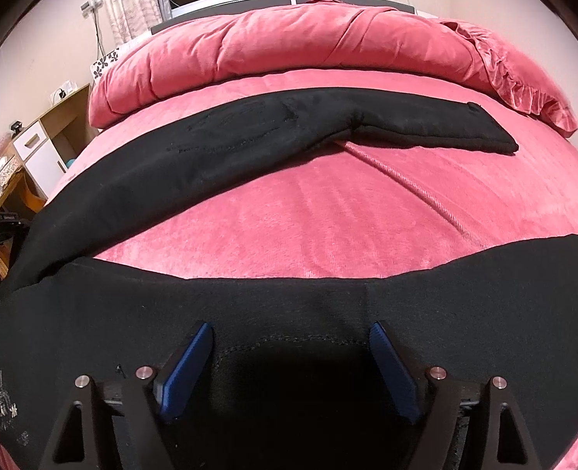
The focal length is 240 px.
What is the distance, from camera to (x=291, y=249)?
0.14m

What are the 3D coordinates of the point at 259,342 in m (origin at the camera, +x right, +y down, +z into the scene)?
(-0.013, 0.048, 0.099)

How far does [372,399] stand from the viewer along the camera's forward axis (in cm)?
7.7

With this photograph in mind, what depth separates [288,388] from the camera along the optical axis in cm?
8.4

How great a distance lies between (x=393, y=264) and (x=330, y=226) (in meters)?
0.04

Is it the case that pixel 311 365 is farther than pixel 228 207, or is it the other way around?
pixel 228 207

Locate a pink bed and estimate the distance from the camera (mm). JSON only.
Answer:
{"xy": [331, 221], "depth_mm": 150}

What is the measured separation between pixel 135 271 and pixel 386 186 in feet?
0.63

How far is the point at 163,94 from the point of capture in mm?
465

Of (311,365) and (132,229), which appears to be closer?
(311,365)

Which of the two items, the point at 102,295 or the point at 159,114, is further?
the point at 159,114

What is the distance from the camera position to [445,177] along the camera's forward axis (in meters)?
0.17

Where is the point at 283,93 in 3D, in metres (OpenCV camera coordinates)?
(-0.007, -0.175, 0.255)

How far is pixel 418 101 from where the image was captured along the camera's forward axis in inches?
9.65

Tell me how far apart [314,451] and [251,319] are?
2.66 inches

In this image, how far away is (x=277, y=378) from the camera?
88mm

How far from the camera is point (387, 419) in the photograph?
0.07 meters

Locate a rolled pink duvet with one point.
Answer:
(312, 46)

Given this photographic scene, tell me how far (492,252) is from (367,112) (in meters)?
0.17
